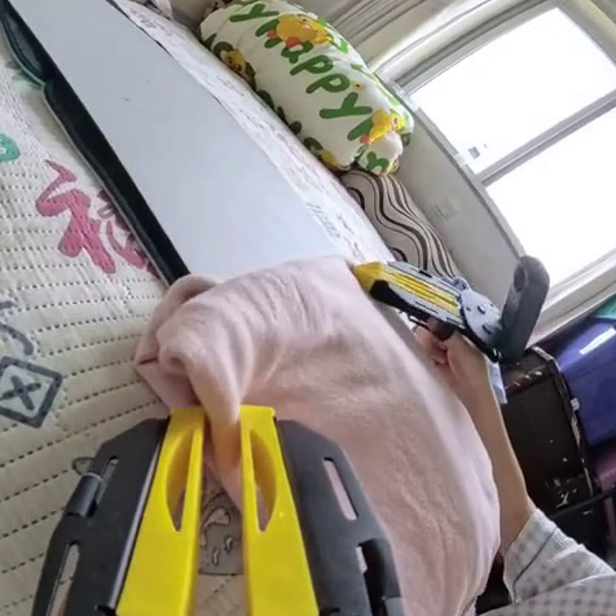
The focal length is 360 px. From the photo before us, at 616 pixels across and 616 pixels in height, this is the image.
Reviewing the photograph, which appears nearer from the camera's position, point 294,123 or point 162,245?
point 162,245

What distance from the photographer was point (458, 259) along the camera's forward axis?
2.112 metres

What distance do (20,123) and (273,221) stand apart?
14.04 inches

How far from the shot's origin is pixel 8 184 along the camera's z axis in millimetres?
213

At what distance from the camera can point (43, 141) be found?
0.269 m

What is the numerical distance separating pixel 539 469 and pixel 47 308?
1.763m

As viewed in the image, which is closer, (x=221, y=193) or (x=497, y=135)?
(x=221, y=193)

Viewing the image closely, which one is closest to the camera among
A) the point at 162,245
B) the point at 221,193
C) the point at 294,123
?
the point at 162,245

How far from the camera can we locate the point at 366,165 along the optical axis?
1.830 metres

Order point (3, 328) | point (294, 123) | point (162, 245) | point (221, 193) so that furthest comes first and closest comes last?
point (294, 123)
point (221, 193)
point (162, 245)
point (3, 328)

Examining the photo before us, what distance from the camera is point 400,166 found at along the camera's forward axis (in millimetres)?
2179

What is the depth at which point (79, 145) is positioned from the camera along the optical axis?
30.0 cm

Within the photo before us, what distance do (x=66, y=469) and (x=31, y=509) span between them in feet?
0.090

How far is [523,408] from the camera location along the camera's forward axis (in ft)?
4.413

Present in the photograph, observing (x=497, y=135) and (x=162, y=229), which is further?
(x=497, y=135)

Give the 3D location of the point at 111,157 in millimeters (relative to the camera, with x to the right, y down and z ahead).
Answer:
(-178, -156, 309)

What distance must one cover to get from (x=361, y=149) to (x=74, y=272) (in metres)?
1.739

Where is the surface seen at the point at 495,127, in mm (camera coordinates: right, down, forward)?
(1249, -1215, 2165)

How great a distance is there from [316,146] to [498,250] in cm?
117.2

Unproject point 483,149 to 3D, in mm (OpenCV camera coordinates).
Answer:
(1154, -1056, 2201)

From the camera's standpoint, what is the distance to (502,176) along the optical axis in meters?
2.182

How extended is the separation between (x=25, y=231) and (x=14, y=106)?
0.197 metres

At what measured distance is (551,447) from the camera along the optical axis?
4.309 ft
